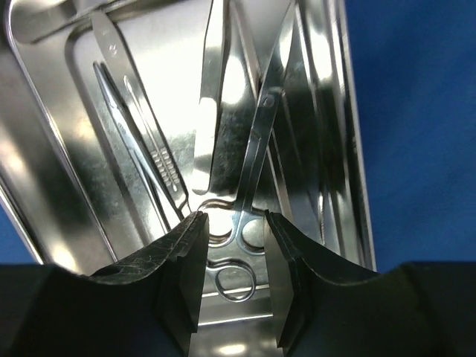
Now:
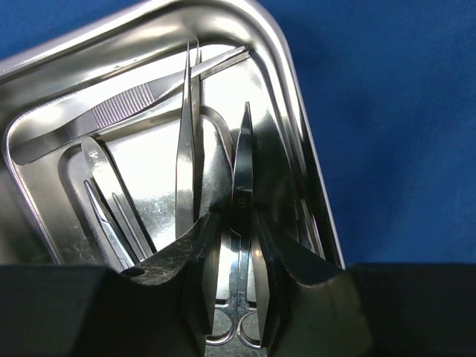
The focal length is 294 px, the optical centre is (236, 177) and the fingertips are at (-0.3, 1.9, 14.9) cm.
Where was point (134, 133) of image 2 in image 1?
[150, 12]
